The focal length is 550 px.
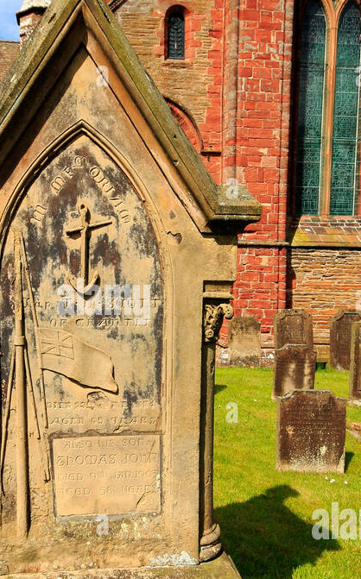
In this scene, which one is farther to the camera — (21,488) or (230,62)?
(230,62)

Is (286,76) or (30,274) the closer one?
(30,274)

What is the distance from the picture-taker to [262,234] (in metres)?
13.5

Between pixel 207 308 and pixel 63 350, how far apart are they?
0.75m

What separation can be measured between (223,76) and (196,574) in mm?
13367

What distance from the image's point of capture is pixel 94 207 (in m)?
2.69

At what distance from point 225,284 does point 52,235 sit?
882 mm

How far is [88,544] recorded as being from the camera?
2631mm

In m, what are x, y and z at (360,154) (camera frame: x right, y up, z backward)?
(4.60, 3.47, -15.73)

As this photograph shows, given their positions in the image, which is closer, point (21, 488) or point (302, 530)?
point (21, 488)

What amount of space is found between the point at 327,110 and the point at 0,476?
48.6 ft

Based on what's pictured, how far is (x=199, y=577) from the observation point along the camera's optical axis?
2.66m

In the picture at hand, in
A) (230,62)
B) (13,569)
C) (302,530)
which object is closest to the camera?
(13,569)

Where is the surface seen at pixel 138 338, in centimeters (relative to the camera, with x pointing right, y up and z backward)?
(-21, -25, -273)

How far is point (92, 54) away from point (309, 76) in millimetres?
13962

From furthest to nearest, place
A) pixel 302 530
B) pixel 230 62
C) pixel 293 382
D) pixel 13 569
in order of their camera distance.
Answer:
1. pixel 230 62
2. pixel 293 382
3. pixel 302 530
4. pixel 13 569

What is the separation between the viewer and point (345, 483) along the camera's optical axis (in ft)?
20.3

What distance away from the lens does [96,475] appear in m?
2.66

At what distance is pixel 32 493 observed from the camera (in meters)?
2.58

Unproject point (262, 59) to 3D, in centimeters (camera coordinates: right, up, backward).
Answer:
(176, 520, -1358)

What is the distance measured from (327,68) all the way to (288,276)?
18.6 ft

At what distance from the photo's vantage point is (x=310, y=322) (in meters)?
12.2

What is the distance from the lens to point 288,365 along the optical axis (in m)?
9.81
